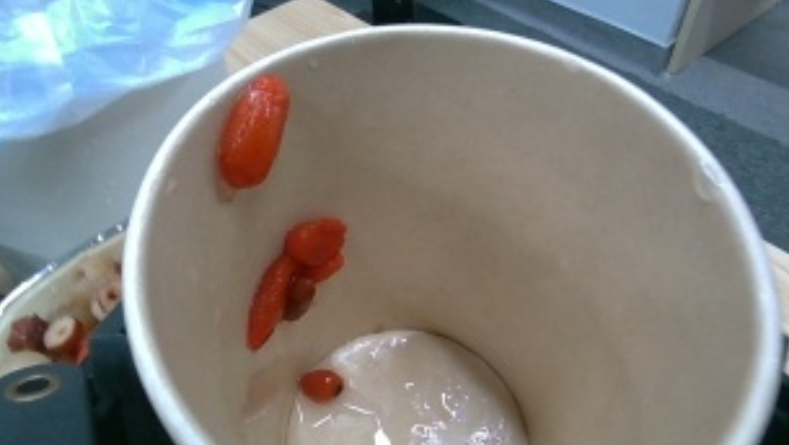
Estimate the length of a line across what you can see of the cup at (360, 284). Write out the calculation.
Physical span ~ 7.8 cm
Endpoints: (125, 284), (774, 284)
Span in pixels = 774 - 125 = 649 px
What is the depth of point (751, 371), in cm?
6.3
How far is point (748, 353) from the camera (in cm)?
6.5
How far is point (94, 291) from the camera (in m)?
0.245
